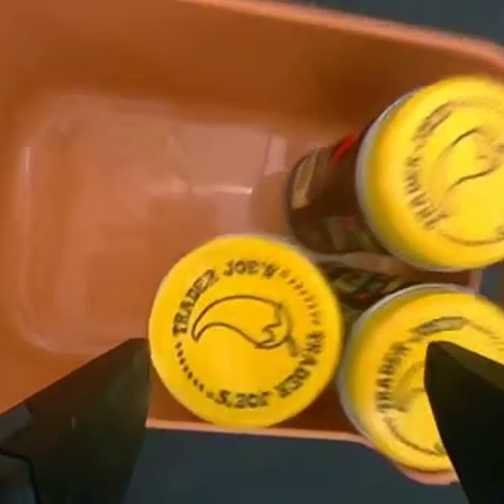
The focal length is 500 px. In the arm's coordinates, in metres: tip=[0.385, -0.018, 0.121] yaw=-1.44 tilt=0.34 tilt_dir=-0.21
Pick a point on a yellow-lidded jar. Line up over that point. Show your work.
Yellow-lidded jar: at (431, 313)
Spot straight below the gripper: (279, 348)
Offset right in the picture ~ 0.039 m
Offset up in the picture ~ 0.009 m
Picture right, in the arm's axes = (cos(yaw), sin(yaw)) = (cos(-1.44), sin(-1.44)) = (0.130, -0.991)
Picture up, in the arm's axes = (-sin(yaw), cos(yaw)) = (0.991, 0.130)
Move = offset right * picture right + offset up * picture up = 0.039 * (0.130, -0.991) + 0.009 * (0.991, 0.130) = (0.014, -0.037) m
Target = tip + move = (0.385, -0.018) + (0.014, -0.037) = (0.399, -0.055) m
Distance to move = sqrt(0.014**2 + (-0.037)**2) = 0.040 m
Lined up to begin with (within 0.02 m)? 0.040 >= 0.02, so no
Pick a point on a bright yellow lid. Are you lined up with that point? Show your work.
Bright yellow lid: at (247, 330)
Spot straight below the gripper: (279, 348)
Offset right in the picture ~ -0.008 m
Offset up in the picture ~ 0.005 m
Picture right, in the arm's axes = (cos(yaw), sin(yaw)) = (cos(-1.44), sin(-1.44)) = (0.130, -0.991)
Picture up, in the arm's axes = (-sin(yaw), cos(yaw)) = (0.991, 0.130)
Move = offset right * picture right + offset up * picture up = -0.008 * (0.130, -0.991) + 0.005 * (0.991, 0.130) = (0.004, 0.009) m
Target = tip + move = (0.385, -0.018) + (0.004, 0.009) = (0.389, -0.009) m
Distance to move = sqrt(0.004**2 + 0.009**2) = 0.010 m
Lined up (within 0.02 m)? 0.010 < 0.02, so yes
